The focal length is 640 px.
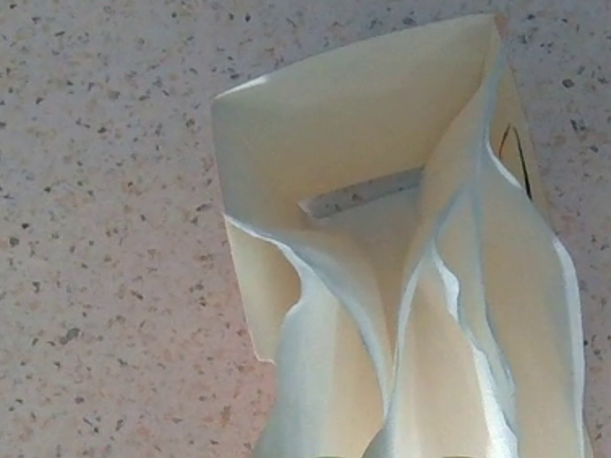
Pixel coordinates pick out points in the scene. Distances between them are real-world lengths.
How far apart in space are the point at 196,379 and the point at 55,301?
0.181 ft

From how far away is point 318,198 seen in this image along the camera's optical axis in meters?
0.21

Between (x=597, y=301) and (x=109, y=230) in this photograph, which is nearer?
(x=597, y=301)

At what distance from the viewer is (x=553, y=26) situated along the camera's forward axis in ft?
0.70

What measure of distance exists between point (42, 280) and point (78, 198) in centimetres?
3.0

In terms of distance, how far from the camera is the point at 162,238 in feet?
0.73

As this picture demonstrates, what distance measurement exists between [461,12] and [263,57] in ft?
0.23

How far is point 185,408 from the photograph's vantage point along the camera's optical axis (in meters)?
0.21

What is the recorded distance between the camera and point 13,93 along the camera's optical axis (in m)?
0.24

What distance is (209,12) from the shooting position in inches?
9.16

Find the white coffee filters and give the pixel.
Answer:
(399, 296)

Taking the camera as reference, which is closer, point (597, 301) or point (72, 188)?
point (597, 301)

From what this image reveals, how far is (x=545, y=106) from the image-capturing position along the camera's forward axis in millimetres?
210

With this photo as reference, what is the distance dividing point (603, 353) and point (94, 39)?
20.6 cm

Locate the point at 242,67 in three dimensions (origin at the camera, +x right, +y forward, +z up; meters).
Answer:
(-0.021, 0.228, 0.056)

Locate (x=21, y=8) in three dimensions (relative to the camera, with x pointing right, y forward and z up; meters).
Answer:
(-0.101, 0.243, 0.079)

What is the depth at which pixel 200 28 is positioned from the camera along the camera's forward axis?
232mm
